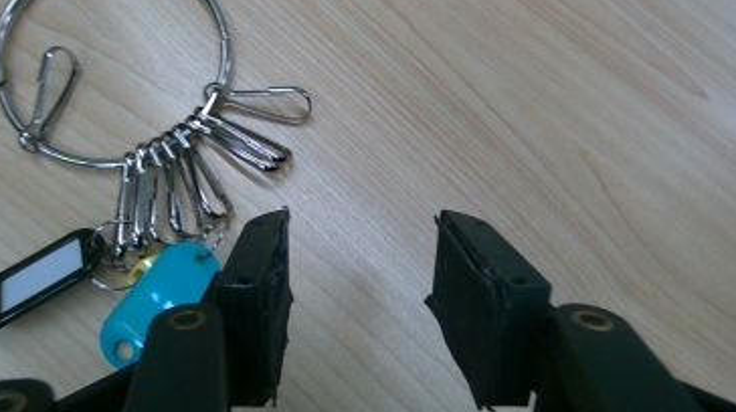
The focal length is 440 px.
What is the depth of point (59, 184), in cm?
15.0
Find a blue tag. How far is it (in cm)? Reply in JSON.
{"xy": [174, 283], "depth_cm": 13.4}
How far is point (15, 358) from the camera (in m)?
0.138
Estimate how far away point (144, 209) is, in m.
0.150
